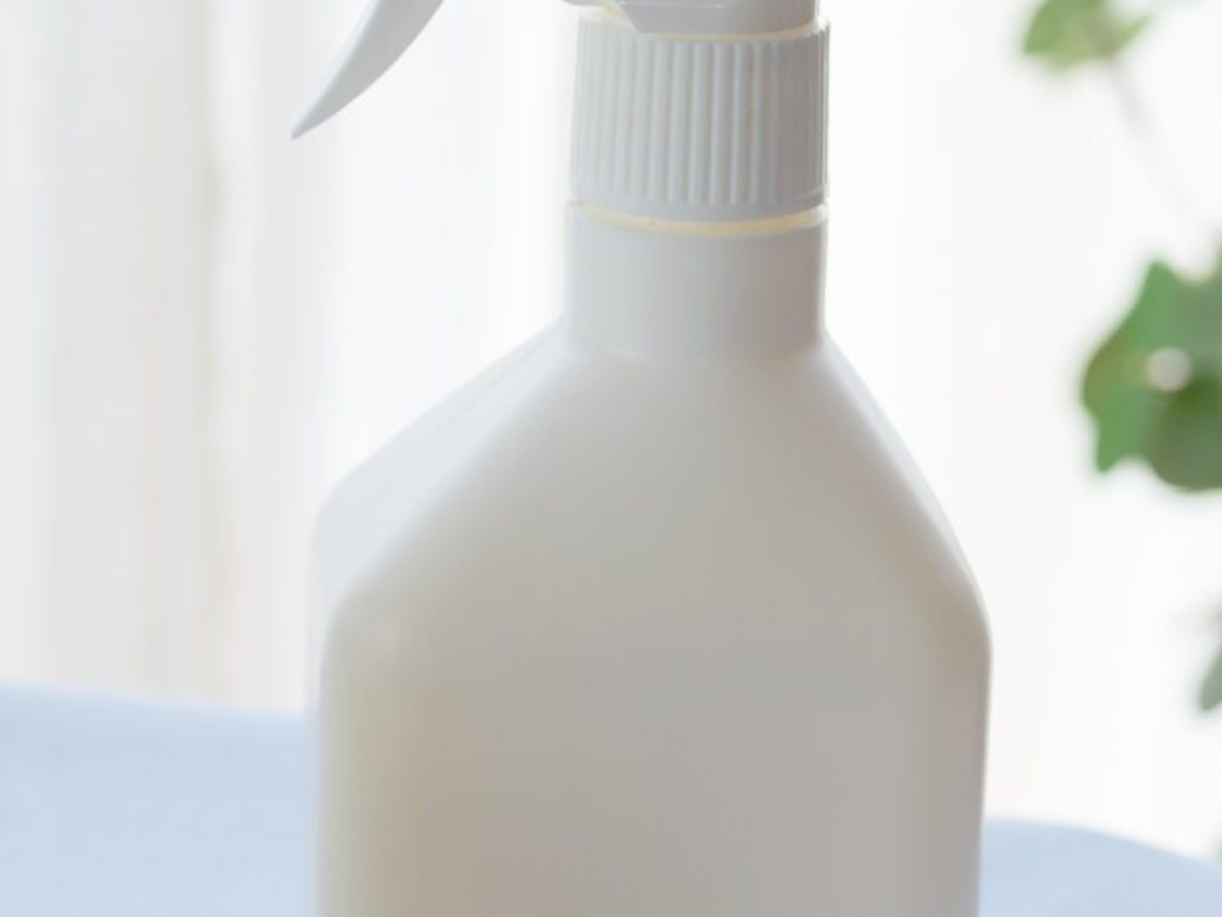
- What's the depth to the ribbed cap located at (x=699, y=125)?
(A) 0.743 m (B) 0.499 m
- (B)
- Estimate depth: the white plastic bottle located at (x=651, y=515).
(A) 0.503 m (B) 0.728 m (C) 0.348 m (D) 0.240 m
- (A)
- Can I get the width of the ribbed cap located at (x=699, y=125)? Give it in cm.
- 3.0 cm.
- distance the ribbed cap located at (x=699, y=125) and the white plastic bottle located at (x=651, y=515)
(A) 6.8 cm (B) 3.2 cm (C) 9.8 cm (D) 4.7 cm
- (D)
